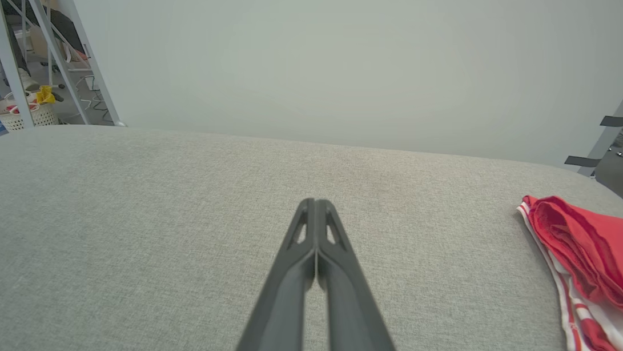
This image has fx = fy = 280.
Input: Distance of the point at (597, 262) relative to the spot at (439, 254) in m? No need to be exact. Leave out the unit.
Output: 0.12
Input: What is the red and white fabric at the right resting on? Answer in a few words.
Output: On the light grey surface
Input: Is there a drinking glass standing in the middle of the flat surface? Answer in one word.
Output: No
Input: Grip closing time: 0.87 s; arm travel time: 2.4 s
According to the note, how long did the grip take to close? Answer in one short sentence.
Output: The grip took 0.87 s to close.
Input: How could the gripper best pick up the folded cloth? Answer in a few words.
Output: Pinch a loose folded edge
